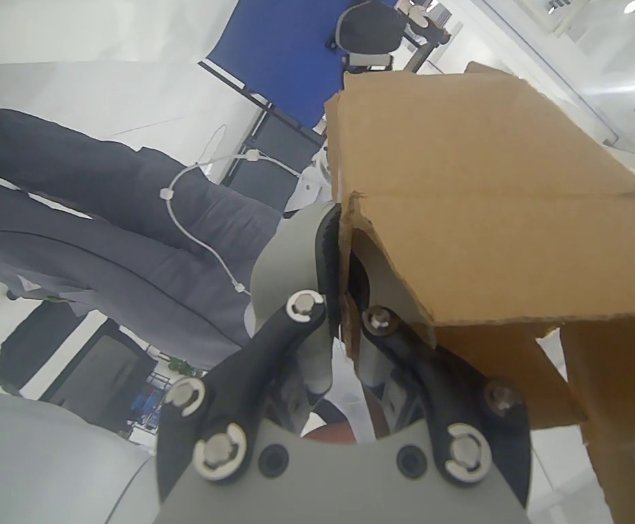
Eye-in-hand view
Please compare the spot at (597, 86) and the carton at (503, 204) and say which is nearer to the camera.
The carton at (503, 204).
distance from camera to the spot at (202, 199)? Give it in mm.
Roughly 824 mm.
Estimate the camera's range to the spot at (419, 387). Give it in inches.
Approximately 3.0 in.
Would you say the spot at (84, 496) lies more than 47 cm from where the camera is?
No
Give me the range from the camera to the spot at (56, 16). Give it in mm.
Its depth is about 210 mm.
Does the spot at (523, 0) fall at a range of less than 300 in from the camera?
Yes
